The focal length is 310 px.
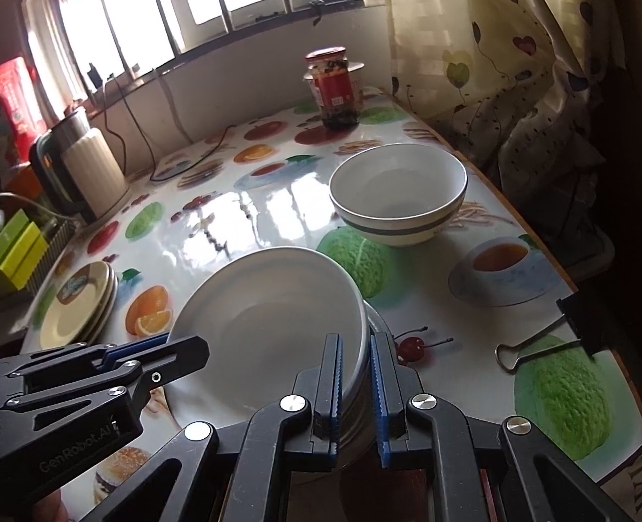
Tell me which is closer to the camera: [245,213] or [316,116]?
[245,213]

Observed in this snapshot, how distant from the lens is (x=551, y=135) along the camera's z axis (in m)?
0.393

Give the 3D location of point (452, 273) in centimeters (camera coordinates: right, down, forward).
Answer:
(10.4, 1.0, 22.7)

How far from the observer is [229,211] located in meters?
0.383

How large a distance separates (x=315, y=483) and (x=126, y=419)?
0.122 meters

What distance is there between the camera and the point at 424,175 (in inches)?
9.92

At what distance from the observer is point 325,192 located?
0.352 meters

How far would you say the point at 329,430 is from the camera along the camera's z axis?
0.241 feet

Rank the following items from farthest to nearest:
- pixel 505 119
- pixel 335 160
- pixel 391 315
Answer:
pixel 505 119, pixel 335 160, pixel 391 315

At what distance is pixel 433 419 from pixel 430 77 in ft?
1.986

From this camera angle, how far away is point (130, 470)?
171 mm

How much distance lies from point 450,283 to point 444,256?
0.094 ft

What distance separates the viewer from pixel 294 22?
0.533 m

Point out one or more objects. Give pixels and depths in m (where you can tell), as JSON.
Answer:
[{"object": "plain white bowl", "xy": [272, 317], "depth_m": 0.172}, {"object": "grey metal bowl", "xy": [379, 322]}, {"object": "kettle", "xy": [84, 172]}, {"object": "binder clip", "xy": [585, 324], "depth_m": 0.155}, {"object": "red label", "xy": [335, 89], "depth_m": 0.432}]

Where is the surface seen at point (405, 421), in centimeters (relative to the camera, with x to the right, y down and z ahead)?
(2.2, 4.4, 7.4)

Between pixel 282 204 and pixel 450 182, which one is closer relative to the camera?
pixel 450 182

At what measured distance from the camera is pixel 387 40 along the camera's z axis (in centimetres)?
57.0

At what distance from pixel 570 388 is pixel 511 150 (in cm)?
46.5
